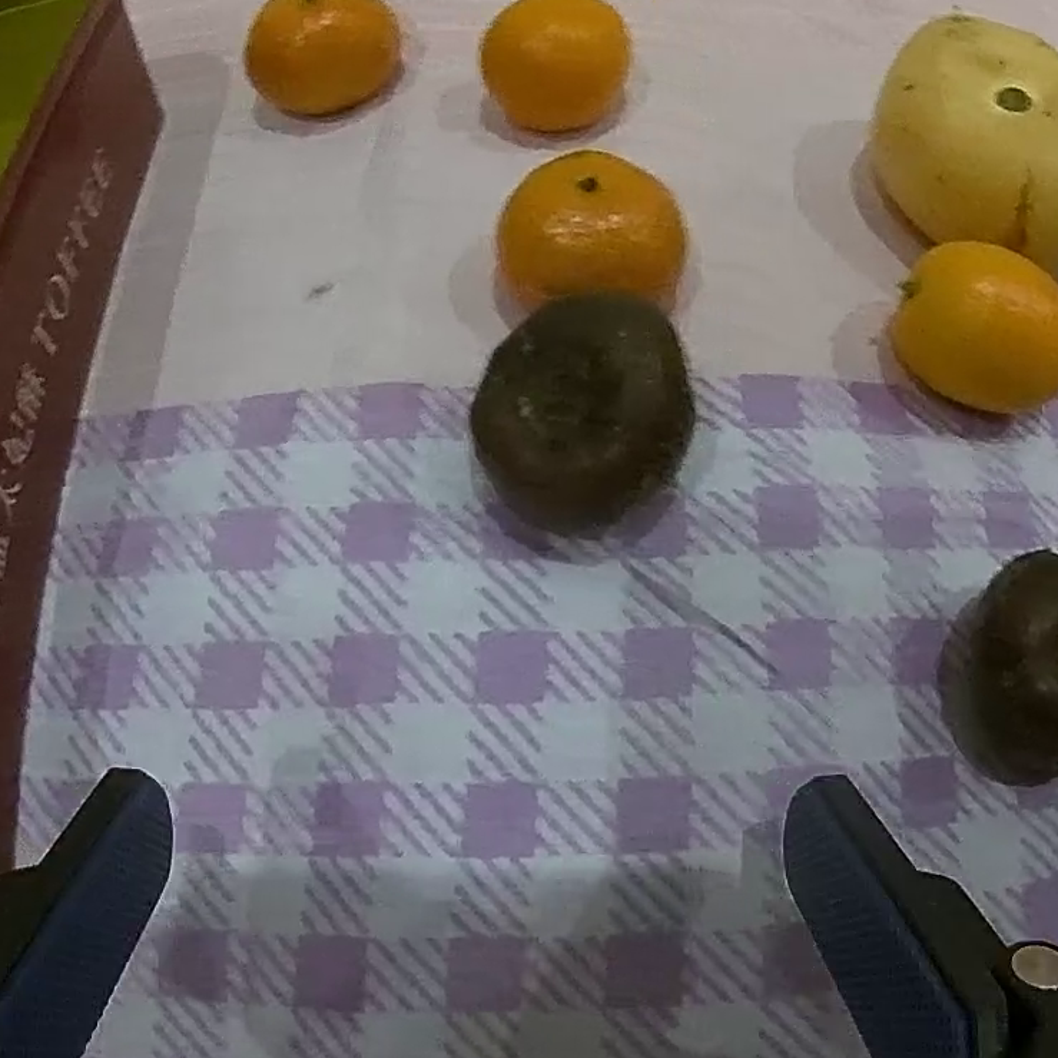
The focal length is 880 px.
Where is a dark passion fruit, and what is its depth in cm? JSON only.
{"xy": [584, 401], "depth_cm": 14.1}
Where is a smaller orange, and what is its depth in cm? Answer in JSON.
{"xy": [322, 45], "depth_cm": 19.3}
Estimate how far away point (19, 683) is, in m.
0.15
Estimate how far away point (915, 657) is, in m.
0.15
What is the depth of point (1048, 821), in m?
0.13
